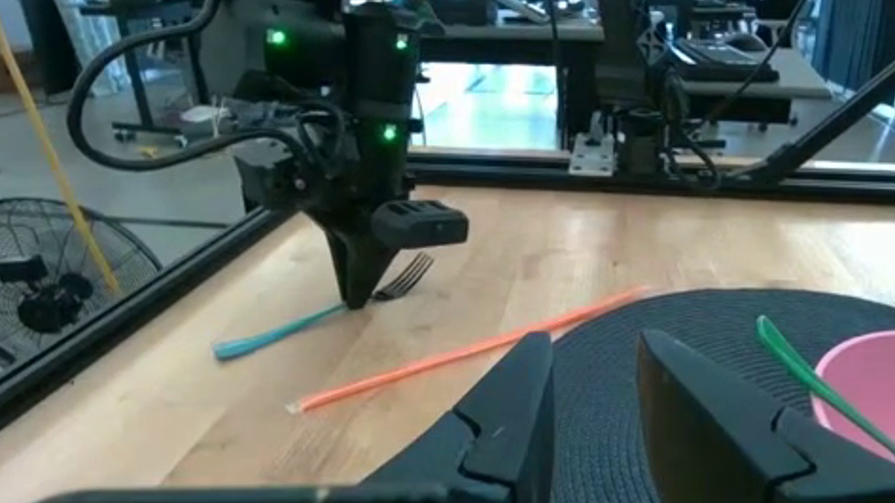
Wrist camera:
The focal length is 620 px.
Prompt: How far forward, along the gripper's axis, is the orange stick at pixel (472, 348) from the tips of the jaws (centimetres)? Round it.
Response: approx. 27 centimeters

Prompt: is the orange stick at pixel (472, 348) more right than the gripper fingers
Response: no

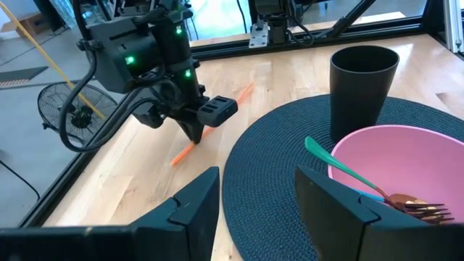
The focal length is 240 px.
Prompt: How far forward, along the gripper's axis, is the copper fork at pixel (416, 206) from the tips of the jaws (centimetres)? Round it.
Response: approx. 11 centimeters

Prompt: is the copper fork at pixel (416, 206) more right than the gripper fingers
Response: yes

